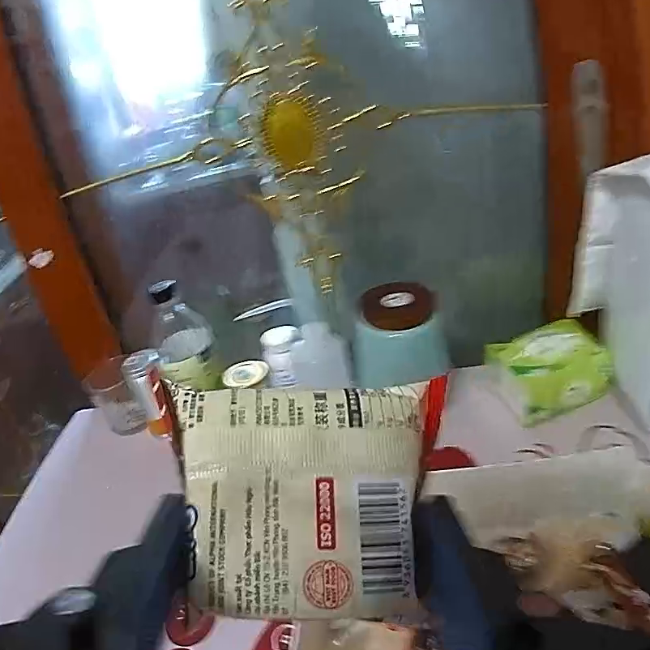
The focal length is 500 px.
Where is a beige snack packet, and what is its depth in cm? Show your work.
Pixel: (301, 479)
Endpoints: (189, 501), (412, 504)
Span in pixels = √((412 − 189)² + (504 − 501)²) = 223 px
Actual span ≈ 5.0 cm
Distance = focal length × actual span / span in pixels = 500 × 5.0 / 223 = 11.2 cm
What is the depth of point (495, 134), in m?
0.49
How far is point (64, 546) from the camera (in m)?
0.52
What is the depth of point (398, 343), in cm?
51.9
